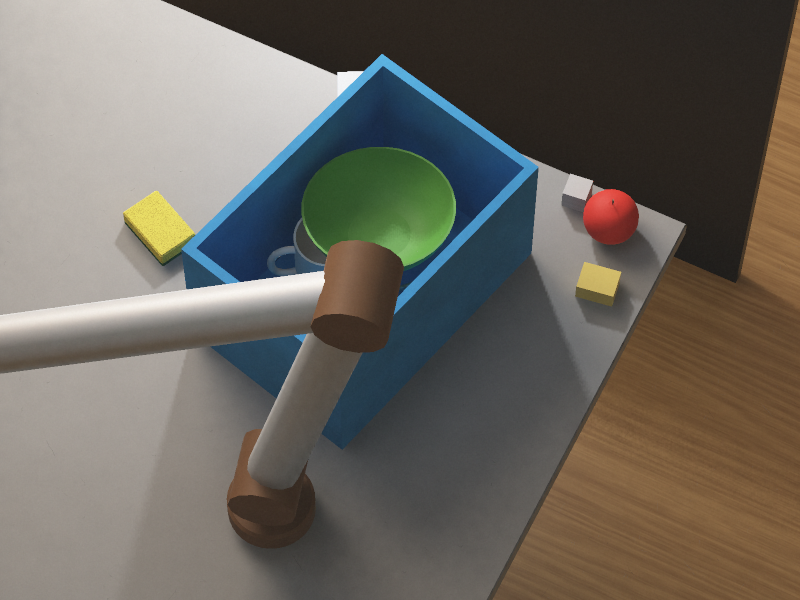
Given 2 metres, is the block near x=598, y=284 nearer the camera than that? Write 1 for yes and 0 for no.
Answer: 0
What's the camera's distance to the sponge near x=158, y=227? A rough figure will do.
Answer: From the lens, the sponge near x=158, y=227 is about 3.9 metres away.
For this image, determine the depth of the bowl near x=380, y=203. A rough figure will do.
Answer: From where the picture was taken, the bowl near x=380, y=203 is about 3.8 metres away.
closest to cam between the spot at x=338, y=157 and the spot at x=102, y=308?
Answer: Of the spot at x=102, y=308 and the spot at x=338, y=157, the one nearer the lens is the spot at x=102, y=308.
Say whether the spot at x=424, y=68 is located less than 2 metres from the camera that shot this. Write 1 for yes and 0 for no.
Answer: 0
